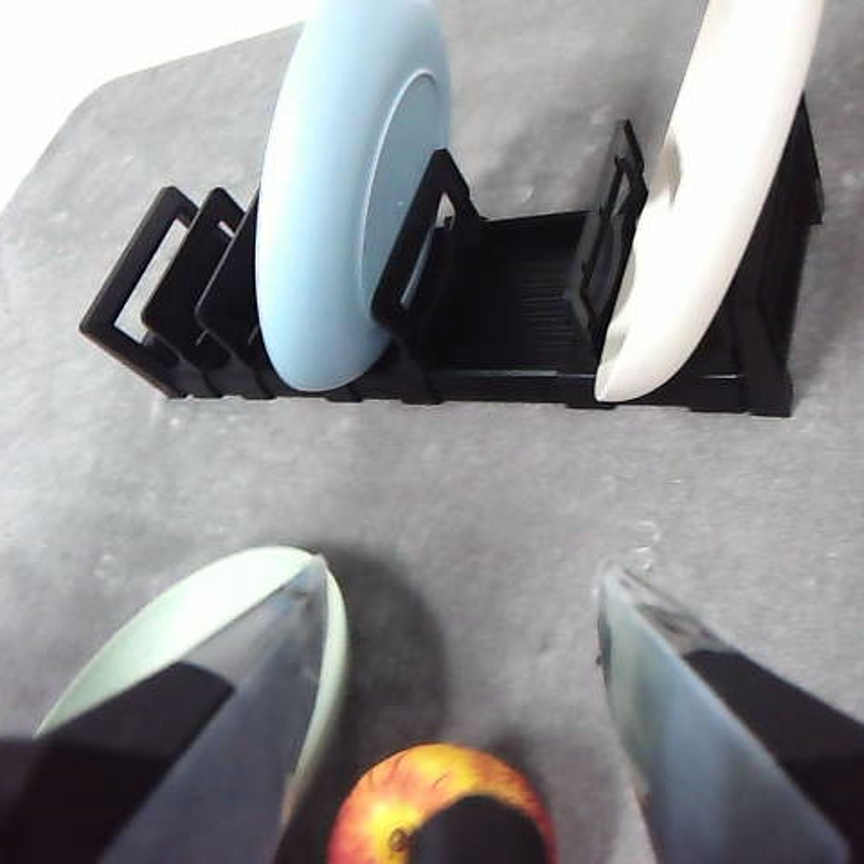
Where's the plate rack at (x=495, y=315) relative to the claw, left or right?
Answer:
right
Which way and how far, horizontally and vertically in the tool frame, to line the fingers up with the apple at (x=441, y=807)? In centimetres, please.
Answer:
left by 0.7cm, then down by 13.4cm
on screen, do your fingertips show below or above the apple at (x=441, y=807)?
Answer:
above
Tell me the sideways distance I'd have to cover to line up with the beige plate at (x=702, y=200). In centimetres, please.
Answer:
right by 6.8cm
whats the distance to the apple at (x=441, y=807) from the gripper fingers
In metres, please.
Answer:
0.158m
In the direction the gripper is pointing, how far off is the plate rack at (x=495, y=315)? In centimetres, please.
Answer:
32.3cm
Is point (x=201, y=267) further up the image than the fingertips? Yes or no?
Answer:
yes
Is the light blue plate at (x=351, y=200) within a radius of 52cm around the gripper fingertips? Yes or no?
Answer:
yes
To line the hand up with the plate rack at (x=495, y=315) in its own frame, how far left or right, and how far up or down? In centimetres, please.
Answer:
right by 1.8cm, then down by 3.1cm
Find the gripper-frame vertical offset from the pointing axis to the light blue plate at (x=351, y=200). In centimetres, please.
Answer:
up by 4.1cm
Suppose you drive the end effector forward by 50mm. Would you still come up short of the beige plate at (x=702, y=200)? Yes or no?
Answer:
yes
